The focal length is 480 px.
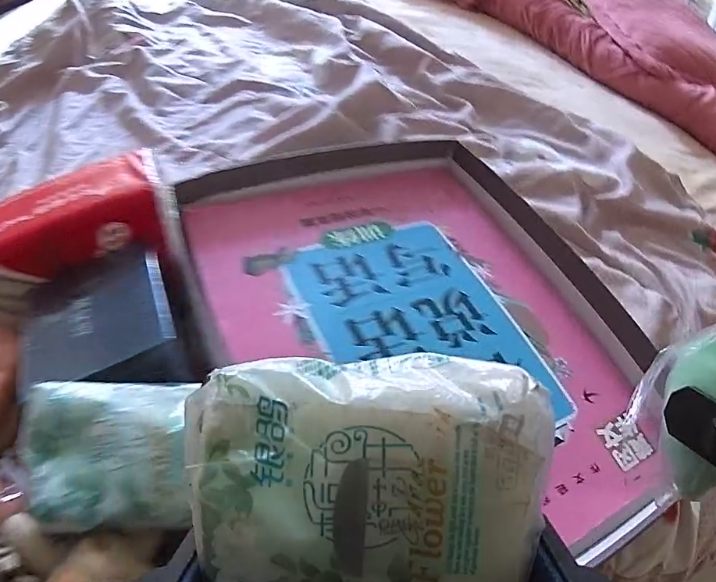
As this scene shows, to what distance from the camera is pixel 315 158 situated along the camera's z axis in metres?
0.340

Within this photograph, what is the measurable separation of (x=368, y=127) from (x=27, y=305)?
0.320m

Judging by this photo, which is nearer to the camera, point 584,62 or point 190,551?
point 190,551

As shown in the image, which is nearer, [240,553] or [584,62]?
[240,553]

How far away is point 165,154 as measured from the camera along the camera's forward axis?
1.279 feet

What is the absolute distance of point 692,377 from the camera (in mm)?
135

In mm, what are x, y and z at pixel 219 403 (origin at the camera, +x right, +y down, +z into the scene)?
(-27, 21, 88)

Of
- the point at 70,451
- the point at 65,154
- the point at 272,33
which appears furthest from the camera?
the point at 272,33

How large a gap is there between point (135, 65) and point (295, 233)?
0.391 meters

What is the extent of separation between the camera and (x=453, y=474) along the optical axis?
0.085m

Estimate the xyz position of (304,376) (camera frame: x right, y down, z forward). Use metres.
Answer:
(-0.010, 0.017, 0.093)

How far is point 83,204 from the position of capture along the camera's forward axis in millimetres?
211

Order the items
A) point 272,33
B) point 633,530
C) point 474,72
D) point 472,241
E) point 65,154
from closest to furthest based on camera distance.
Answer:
point 633,530
point 472,241
point 65,154
point 474,72
point 272,33

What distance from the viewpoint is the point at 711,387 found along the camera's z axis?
12.7 centimetres

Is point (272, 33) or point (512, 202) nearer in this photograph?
point (512, 202)

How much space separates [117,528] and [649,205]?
0.461m

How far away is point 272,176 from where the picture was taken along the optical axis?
33.1cm

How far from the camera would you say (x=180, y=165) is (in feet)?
1.242

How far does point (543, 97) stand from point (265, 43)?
0.389 metres

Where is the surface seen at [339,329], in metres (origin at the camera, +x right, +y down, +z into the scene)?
(-0.010, 0.021, 0.261)

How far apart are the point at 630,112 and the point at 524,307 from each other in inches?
21.65

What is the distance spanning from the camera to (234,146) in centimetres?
38.9

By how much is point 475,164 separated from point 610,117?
382 mm
